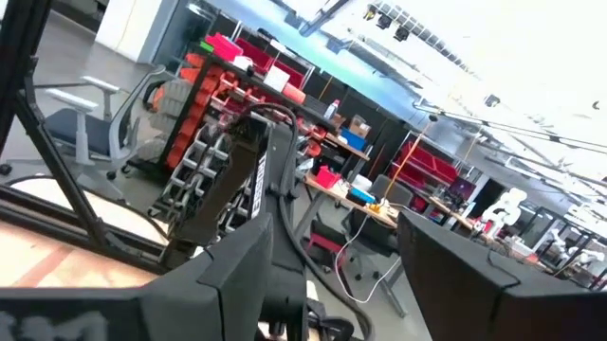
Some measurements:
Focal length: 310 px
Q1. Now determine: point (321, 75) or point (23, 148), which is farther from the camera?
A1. I think point (321, 75).

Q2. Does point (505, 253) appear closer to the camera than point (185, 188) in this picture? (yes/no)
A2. no

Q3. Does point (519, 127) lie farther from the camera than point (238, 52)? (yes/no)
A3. yes

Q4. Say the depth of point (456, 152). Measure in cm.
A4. Close to 512 cm.

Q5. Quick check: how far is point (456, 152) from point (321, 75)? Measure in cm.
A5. ~261 cm

